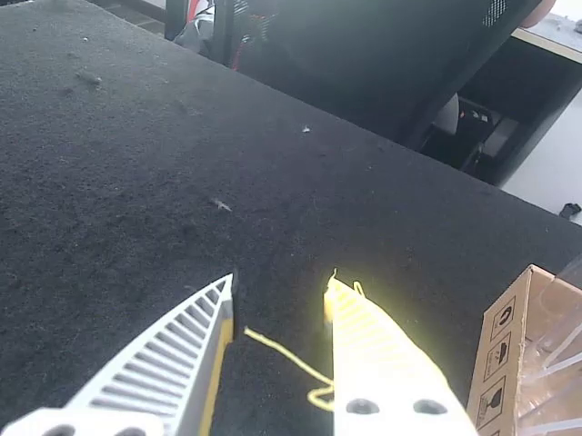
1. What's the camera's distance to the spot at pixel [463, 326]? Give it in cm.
27
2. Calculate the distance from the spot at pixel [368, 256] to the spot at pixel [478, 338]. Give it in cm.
9
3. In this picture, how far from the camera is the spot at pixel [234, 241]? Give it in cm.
27
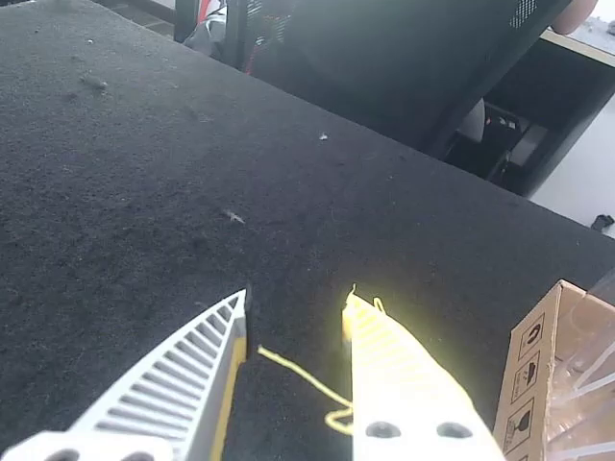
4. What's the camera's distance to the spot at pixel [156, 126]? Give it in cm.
35
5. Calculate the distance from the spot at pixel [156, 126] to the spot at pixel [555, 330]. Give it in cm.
31
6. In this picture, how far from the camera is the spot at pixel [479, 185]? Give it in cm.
42
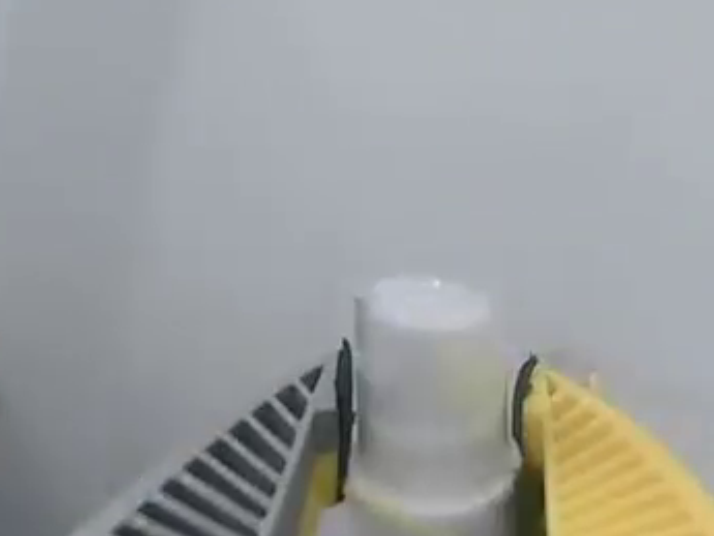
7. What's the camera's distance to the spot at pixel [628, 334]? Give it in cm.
82
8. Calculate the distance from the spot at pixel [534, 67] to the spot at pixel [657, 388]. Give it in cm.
32
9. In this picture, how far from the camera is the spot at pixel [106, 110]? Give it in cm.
129
